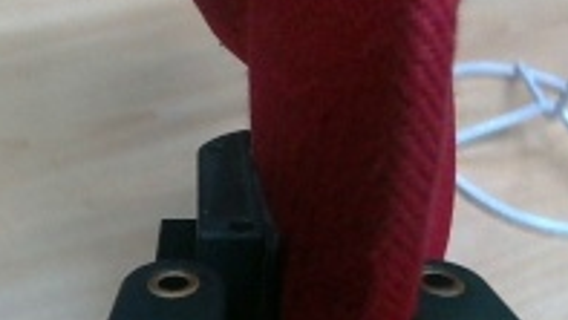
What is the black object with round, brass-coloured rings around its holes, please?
The gripper
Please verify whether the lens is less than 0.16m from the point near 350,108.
Yes
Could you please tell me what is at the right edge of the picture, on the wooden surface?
A pale, thin, looped wire-like object
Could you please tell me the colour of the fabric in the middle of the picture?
The fabric is dark red.
